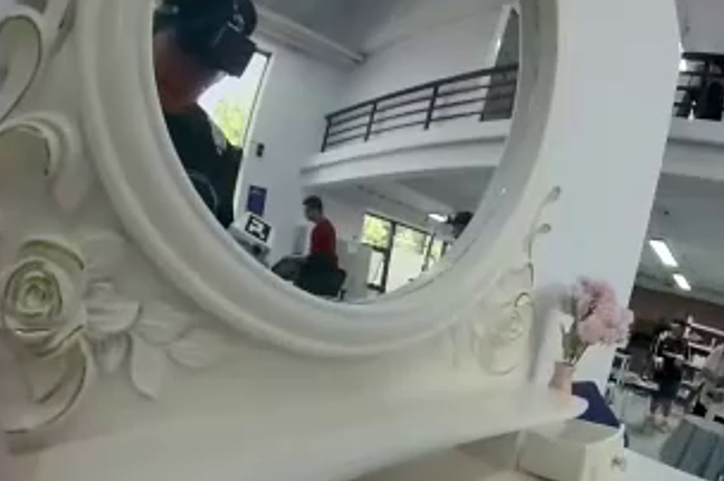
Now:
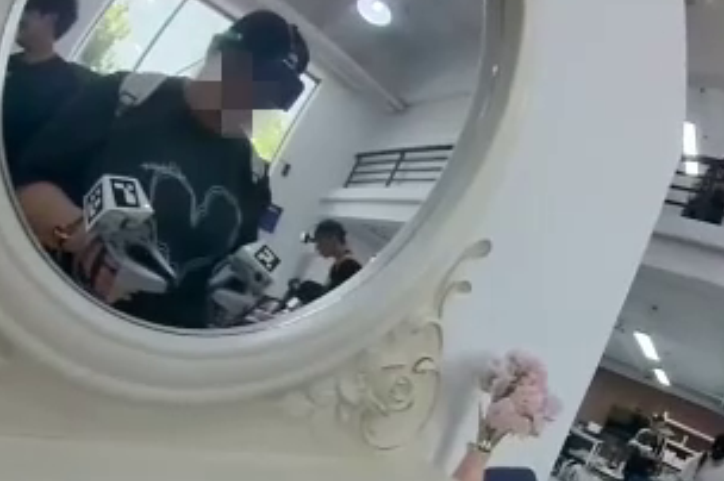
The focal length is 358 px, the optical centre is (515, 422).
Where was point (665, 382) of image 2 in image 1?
[686, 286]
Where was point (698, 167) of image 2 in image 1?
[689, 64]
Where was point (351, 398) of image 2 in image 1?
[480, 334]
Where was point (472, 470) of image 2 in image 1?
[563, 383]
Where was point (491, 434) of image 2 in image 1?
[578, 349]
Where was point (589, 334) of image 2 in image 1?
[626, 252]
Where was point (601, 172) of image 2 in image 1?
[620, 103]
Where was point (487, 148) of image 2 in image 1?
[547, 111]
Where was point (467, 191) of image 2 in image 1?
[540, 149]
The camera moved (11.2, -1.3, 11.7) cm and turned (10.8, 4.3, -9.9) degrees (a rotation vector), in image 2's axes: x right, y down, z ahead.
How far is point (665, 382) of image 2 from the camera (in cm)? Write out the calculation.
Same point in image 1: (686, 286)
Lens distortion: too large to triangulate
Estimated depth ~ 472.1 cm
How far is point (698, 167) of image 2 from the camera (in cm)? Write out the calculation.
Same point in image 1: (689, 64)
Lens distortion: too large to triangulate
Estimated depth ~ 286.7 cm
